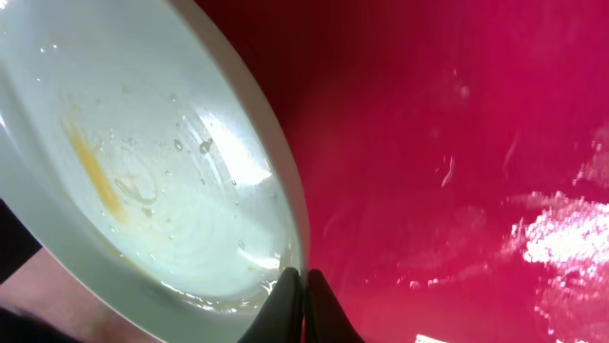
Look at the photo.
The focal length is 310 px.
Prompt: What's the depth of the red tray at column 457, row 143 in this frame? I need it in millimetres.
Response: 89 mm.

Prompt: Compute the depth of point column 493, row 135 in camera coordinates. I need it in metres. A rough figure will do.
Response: 0.08 m.

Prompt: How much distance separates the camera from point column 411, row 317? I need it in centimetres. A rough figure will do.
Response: 13 cm.

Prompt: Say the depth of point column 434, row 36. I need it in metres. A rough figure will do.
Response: 0.08 m.

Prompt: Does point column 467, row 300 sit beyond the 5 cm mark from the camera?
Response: Yes.

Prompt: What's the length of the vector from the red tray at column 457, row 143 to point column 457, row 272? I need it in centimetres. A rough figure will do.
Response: 5 cm.

